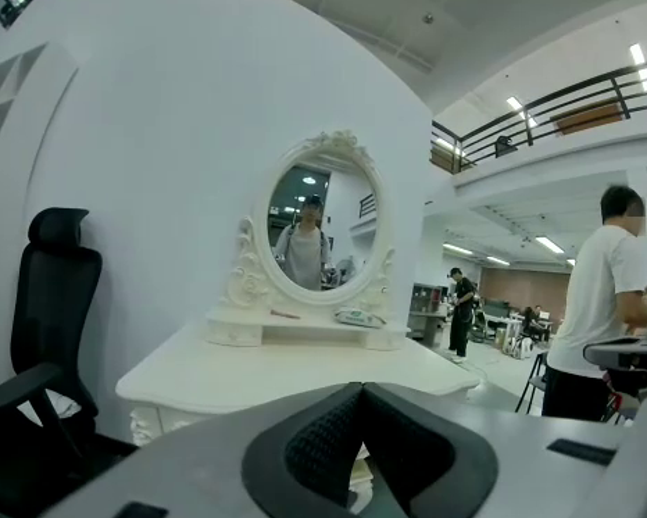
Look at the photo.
how about pixel <354, 252>, is it farther than 2000mm from the camera
[A] Yes
[B] No
[B] No
In terms of distance to the camera, which is greater: pixel <329, 145> or pixel <428, 332>?
[A] pixel <428, 332>
[B] pixel <329, 145>
[A] pixel <428, 332>
In this image, is pixel <289, 234> over 300mm away from the camera?
[A] No
[B] Yes
[B] Yes
